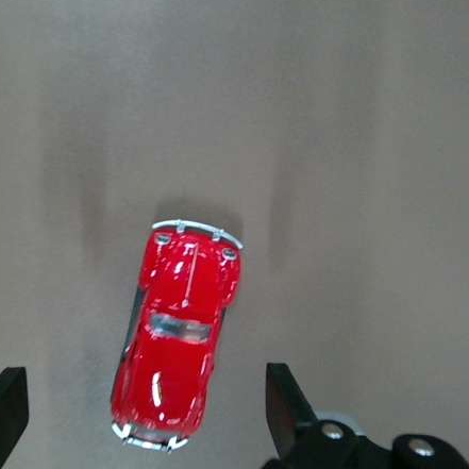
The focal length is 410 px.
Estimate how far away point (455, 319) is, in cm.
21.2
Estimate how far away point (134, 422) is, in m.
0.180
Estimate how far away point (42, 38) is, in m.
0.193
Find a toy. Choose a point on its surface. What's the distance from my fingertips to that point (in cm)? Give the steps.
Where the fingertips would meet: at (148, 374), depth ≈ 16.4 cm
Toy: at (188, 278), depth ≈ 17.7 cm
Ahead = object depth - fingertip depth = 17.7 - 16.4 = 1.3 cm
Right of the fingertips ≈ 1.6 cm
Down from the fingertips ≈ -3.7 cm
Distance = √(ahead² + right² + down²) = √(1.3² + 1.6² + (-3.7)²) = 4.2 cm
